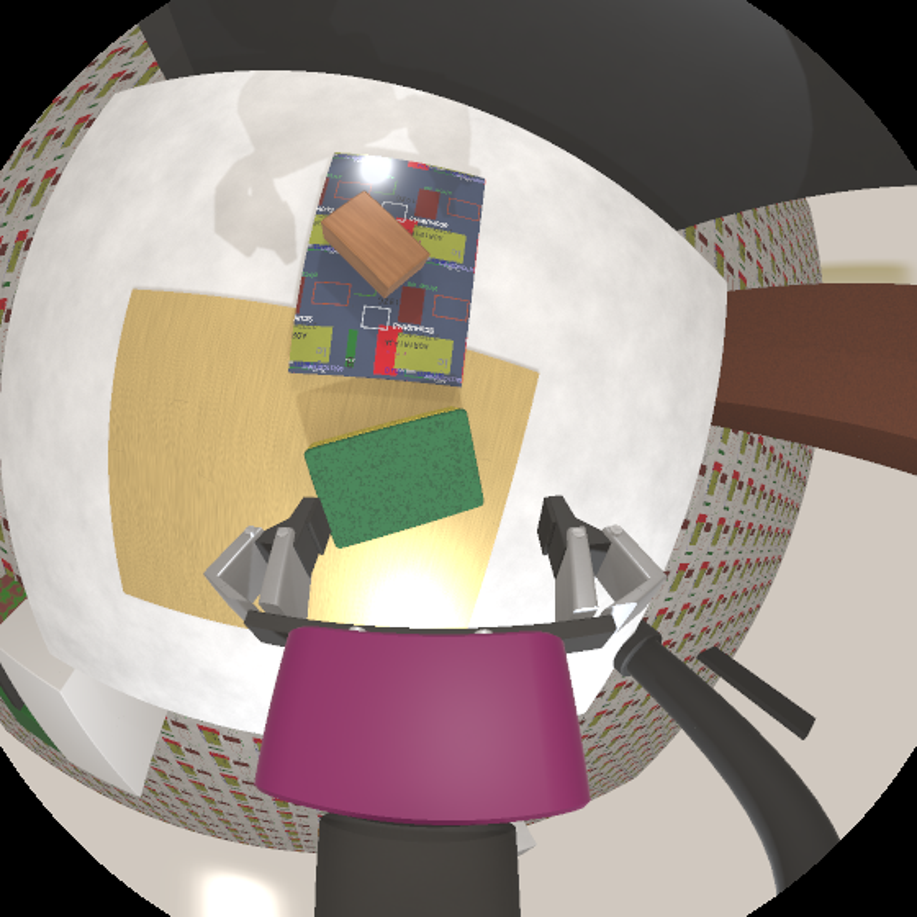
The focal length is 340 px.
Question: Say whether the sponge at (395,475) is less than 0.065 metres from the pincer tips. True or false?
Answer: false

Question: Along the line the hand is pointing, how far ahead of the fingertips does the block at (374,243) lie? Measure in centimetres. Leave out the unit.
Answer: 12.5

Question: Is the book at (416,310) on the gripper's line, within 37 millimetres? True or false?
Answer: false

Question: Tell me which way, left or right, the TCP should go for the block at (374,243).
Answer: left

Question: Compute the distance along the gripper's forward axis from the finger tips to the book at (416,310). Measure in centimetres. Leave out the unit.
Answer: 14.7

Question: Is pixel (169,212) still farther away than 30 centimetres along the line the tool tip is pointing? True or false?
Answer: false

